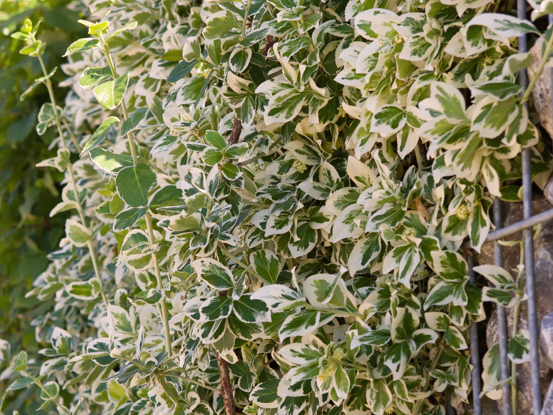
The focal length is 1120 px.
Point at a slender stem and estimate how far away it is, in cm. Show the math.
Pixel: (78, 202)
Edges: (40, 54), (111, 340)
Size in the image = sqrt((111 - 40)^2 + (340 - 54)^2) = 295 px
Real size: about 24.0 cm
Depth = focal length * real size / size in the image = 1120 * 24.0 / 295 = 91.1 cm
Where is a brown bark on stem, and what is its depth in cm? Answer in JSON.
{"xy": [229, 400], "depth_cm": 79.0}
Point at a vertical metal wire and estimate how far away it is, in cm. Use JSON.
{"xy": [502, 333], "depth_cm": 65.9}
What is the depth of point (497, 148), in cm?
64.6
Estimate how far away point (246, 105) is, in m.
0.759
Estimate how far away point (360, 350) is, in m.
0.694
